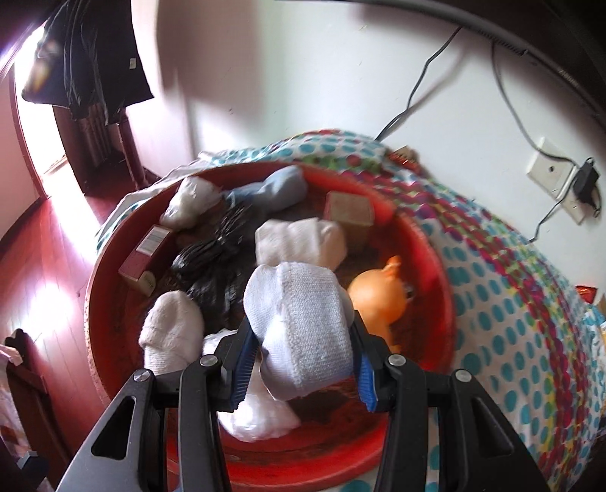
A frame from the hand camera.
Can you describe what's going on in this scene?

A black gripper is holding a bundle of whitish fabric over a round red container of assorted items, including more fabric bundles, small boxes, plastic bags and an orange object. The container rests on a cloth with teal dots and colourful patterned bands. Behind it are a white wall with an outlet and cables, and a reddish floor off to the left.

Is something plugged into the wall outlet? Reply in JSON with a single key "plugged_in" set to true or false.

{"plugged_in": true}

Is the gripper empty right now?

No, it's holding a whitish fabric bundle.

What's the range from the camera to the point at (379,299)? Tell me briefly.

The point at (379,299) is at a depth of 155 mm.

